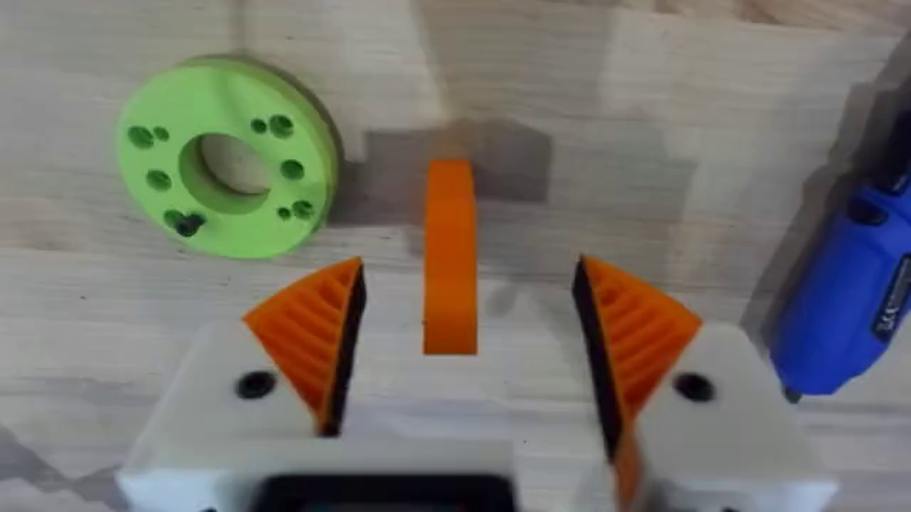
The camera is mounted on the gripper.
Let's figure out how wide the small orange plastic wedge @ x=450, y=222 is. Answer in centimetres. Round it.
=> Best guess: 2 cm.
